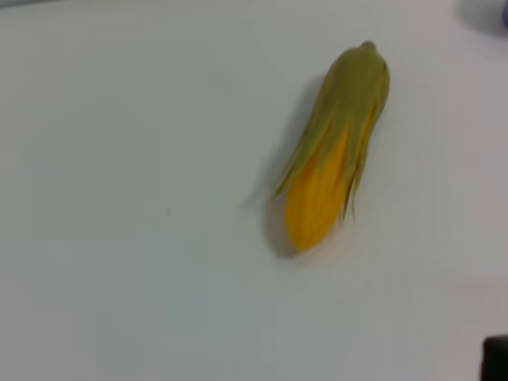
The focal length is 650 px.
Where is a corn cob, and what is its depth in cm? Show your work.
Position in the image: (334, 149)
Opposite edges: (302, 133), (365, 161)
Apparent size = √((365 − 302)² + (161 − 133)²) = 69 px
Real size ≈ 4.9 cm
Depth = focal length × real size / apparent size = 650 × 4.9 / 69 = 46.2 cm
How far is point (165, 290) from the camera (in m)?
0.427
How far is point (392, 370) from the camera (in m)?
0.380
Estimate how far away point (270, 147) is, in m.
0.501
